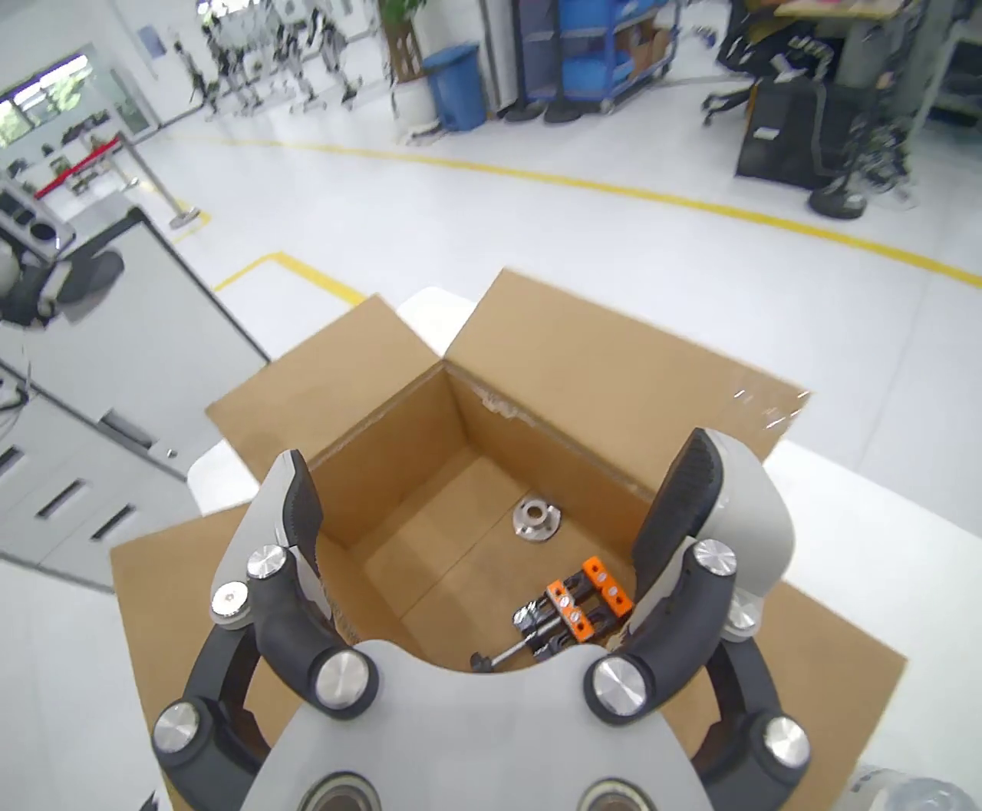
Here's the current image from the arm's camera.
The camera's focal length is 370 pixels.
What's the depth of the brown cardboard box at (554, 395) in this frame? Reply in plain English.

The brown cardboard box at (554, 395) has a depth from the camera of 33.3 centimetres.

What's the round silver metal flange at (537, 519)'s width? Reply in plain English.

Measured across, the round silver metal flange at (537, 519) comes to 5.5 centimetres.

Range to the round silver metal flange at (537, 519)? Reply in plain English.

From where the picture was taken, the round silver metal flange at (537, 519) is about 42.9 centimetres away.

